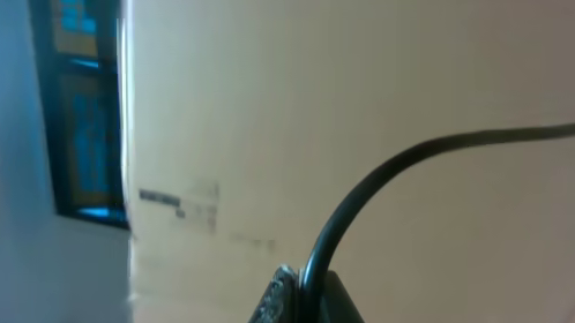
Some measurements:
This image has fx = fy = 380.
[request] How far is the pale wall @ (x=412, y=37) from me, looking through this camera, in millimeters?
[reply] 428 millimeters
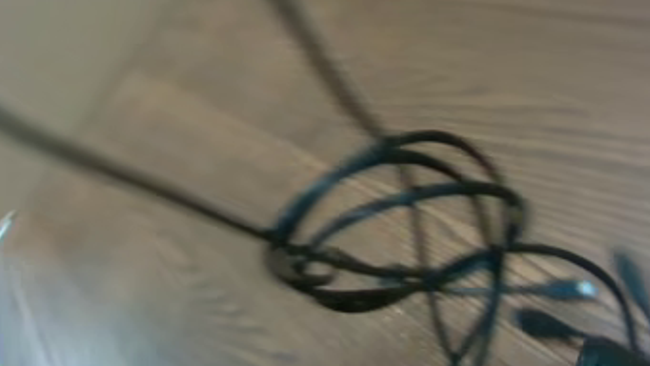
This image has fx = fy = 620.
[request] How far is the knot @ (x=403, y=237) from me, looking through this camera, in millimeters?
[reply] 521 millimeters
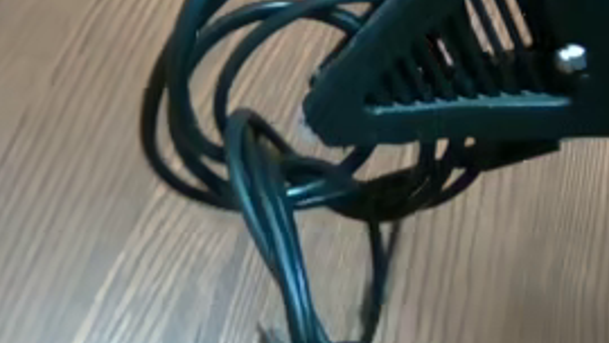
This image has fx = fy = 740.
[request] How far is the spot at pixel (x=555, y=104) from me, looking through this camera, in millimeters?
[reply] 168 millimeters
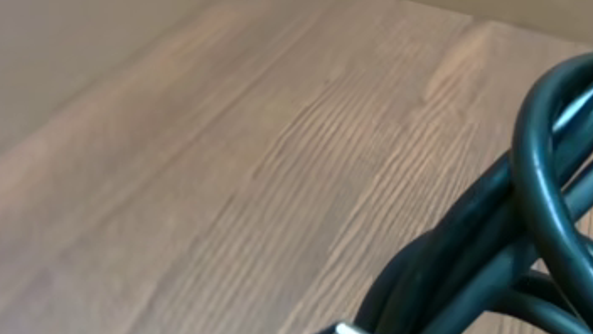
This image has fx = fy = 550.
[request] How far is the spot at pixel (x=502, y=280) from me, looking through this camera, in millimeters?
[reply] 84 millimeters
